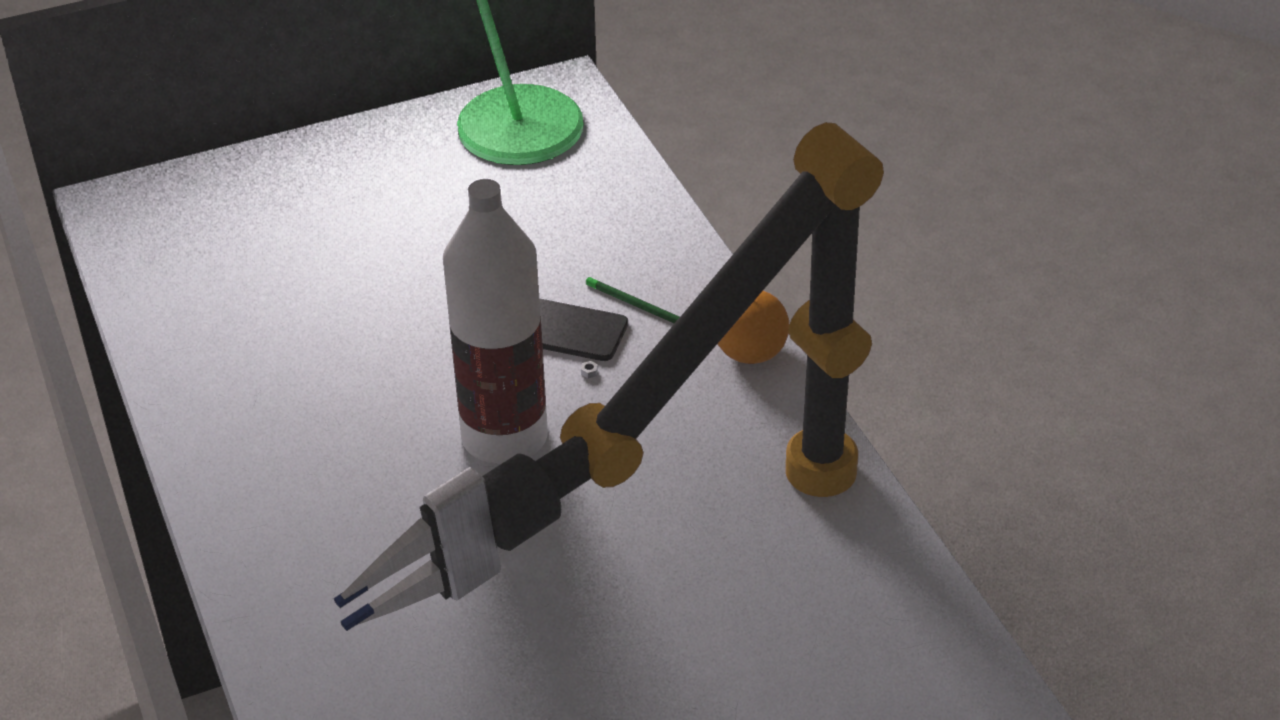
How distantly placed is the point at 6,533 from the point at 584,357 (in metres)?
1.497

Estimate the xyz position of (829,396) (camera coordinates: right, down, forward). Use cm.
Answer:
(17.8, 3.4, 189.5)

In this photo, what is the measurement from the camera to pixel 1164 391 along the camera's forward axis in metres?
3.445

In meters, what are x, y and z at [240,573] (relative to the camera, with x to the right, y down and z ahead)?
(-0.377, 0.202, 1.908)

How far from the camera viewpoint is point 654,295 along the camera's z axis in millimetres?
2196

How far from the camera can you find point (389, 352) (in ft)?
7.002

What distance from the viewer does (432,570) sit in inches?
69.36

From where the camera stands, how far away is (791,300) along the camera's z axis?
3632 millimetres

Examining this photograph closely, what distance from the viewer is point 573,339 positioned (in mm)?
2133

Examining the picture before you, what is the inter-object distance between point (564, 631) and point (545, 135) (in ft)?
2.436

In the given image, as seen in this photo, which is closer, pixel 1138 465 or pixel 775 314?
pixel 775 314

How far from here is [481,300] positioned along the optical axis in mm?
1865

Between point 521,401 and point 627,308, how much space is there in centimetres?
26.1

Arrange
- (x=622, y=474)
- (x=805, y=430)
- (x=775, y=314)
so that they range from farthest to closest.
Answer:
(x=775, y=314) > (x=805, y=430) > (x=622, y=474)

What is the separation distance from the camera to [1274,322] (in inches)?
140.59

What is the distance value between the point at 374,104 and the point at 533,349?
2.105 ft

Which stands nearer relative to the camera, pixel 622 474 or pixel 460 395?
pixel 622 474
